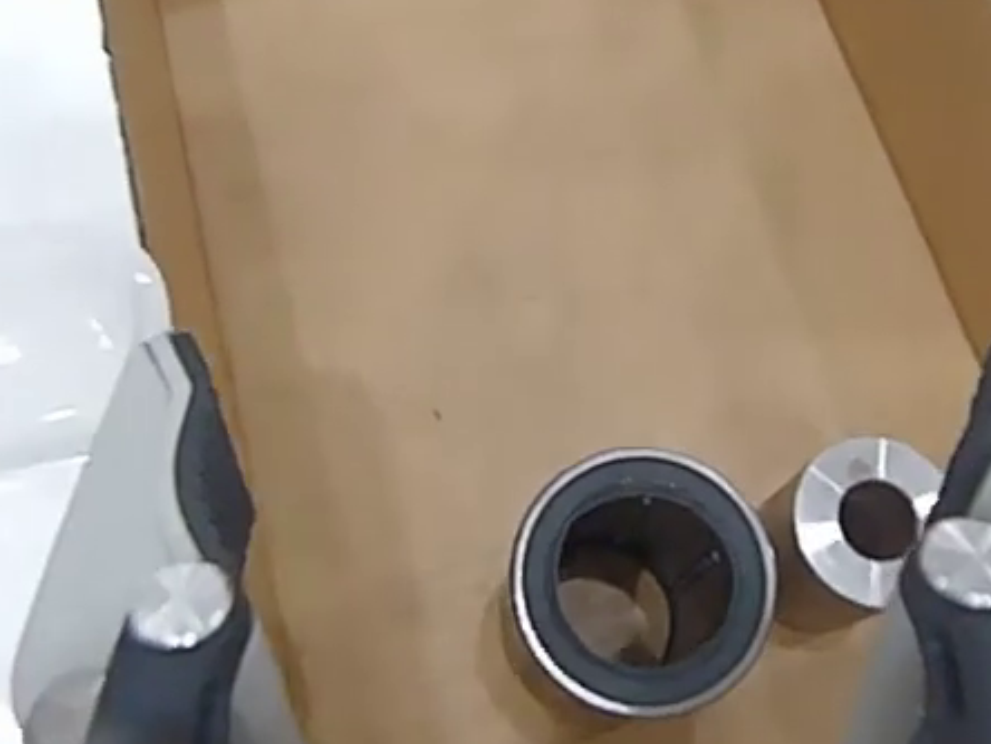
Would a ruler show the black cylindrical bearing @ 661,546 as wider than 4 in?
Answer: no
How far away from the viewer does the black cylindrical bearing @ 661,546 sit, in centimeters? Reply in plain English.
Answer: In camera coordinates, the black cylindrical bearing @ 661,546 has a depth of 23.7 cm.
